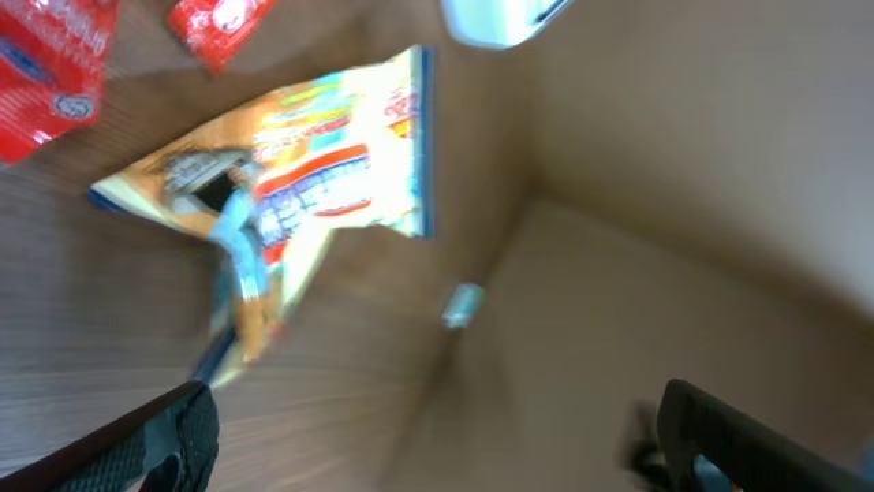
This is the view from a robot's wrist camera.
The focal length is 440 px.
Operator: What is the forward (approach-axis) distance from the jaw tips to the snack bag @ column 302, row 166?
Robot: 0.158 meters more.
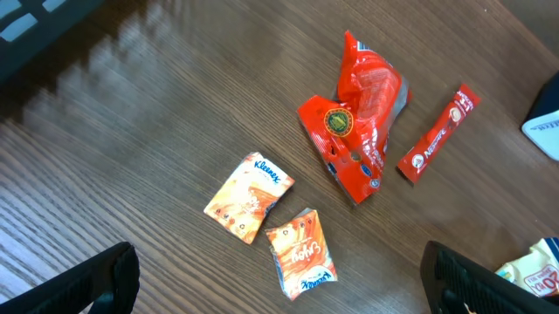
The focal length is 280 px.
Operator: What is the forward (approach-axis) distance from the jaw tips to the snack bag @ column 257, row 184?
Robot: 0.149 meters more.
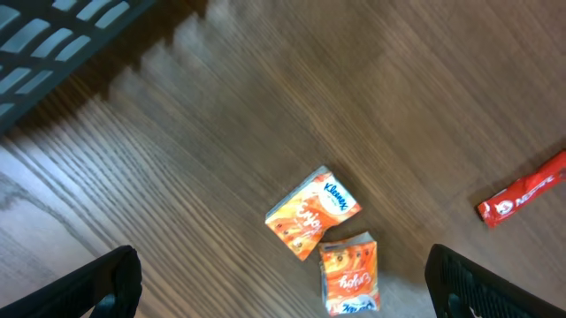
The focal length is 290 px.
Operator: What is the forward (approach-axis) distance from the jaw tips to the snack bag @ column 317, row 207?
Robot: 0.133 meters more.
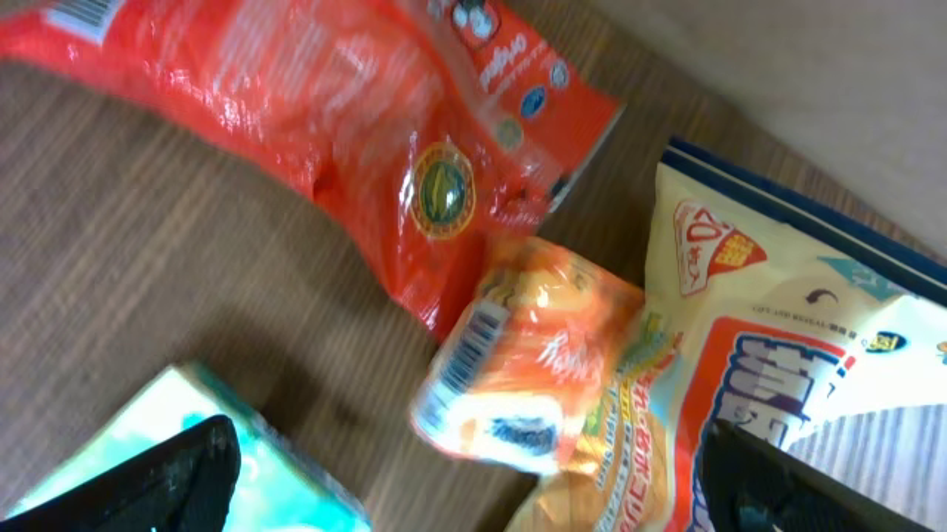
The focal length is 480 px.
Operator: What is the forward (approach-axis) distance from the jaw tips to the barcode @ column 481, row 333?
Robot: 0.048 meters more.
